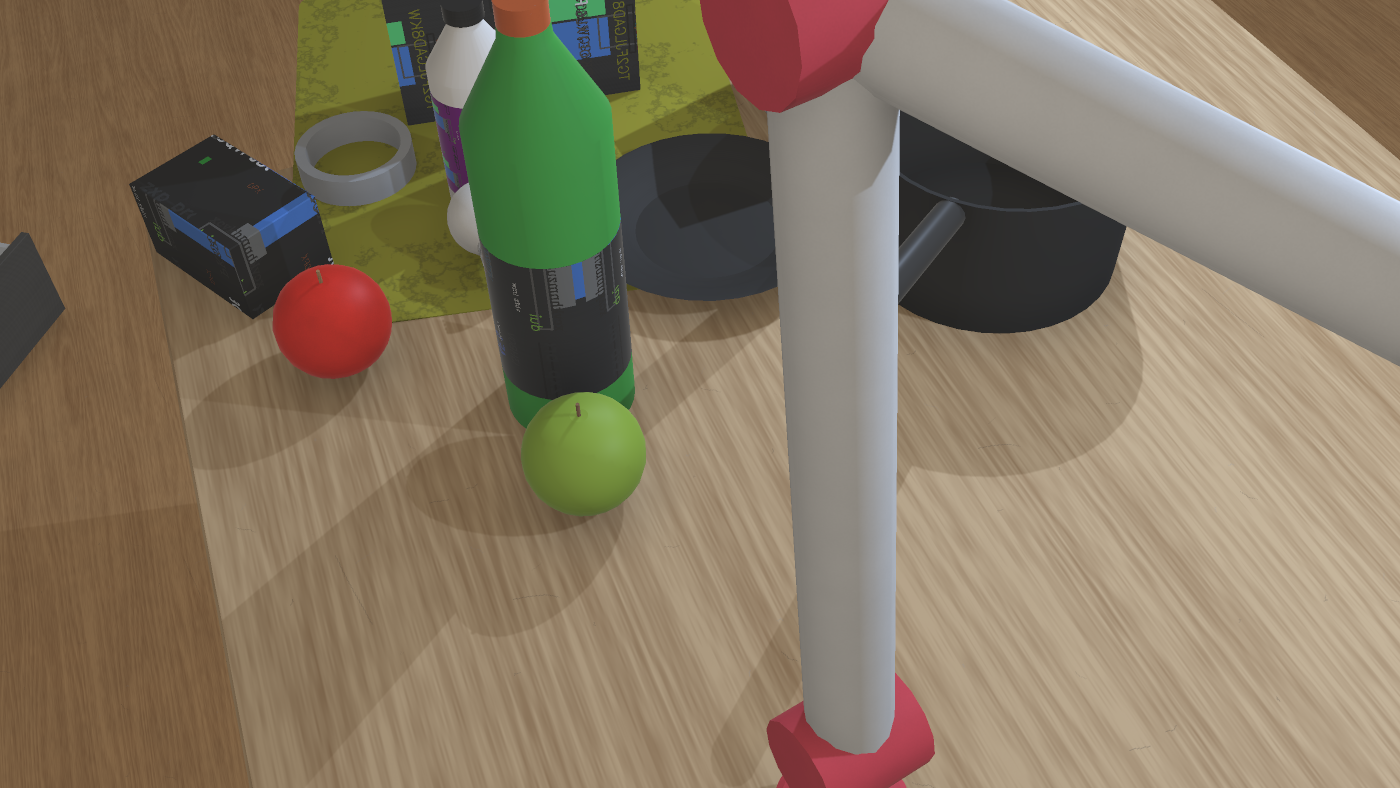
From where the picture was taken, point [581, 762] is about 79.5 centimetres away.
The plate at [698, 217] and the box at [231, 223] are 34.5 centimetres apart.
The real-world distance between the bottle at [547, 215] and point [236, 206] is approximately 32.6 centimetres.
